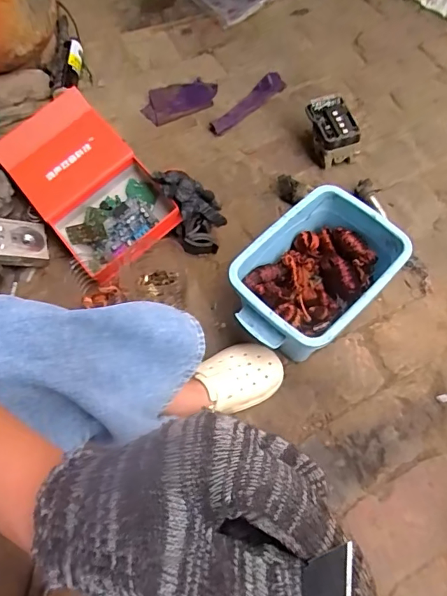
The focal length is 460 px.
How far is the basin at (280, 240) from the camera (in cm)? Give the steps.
Edge pixels: (248, 333), (373, 209)
Actual span: about 30.2 cm
Span in pixels = sqrt((373 - 248)^2 + (333 - 209)^2) = 176 px
Distance = focal length * actual span / span in pixels = 460 * 30.2 / 176 = 78.9 cm
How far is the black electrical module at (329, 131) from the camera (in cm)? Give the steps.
Edge pixels: (326, 95), (341, 163)
Actual span: about 14.9 cm
Span in pixels = sqrt((341 - 326)^2 + (163 - 95)^2) = 70 px
Distance = focal length * actual span / span in pixels = 460 * 14.9 / 70 = 97.9 cm
